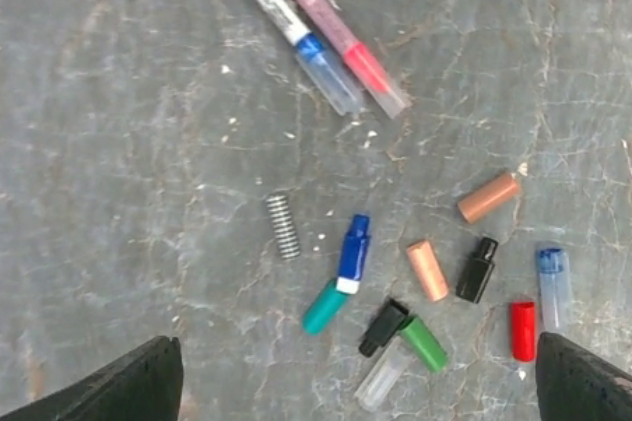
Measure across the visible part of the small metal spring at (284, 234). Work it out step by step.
True span ≈ 3.6 cm
Edge pixels: (274, 194), (291, 259)
Span in pixels = √((291 − 274)² + (259 − 194)²) = 67 px
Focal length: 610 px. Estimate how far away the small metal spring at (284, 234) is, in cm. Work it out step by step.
Depth = focal length × true span / span in pixels = 610 × 3.6 / 67 = 32.8 cm
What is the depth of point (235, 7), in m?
0.31
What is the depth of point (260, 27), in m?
0.31
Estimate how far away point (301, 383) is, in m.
0.35
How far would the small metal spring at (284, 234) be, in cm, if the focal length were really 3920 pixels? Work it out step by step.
Depth = focal length × true span / span in pixels = 3920 × 3.6 / 67 = 210.6 cm
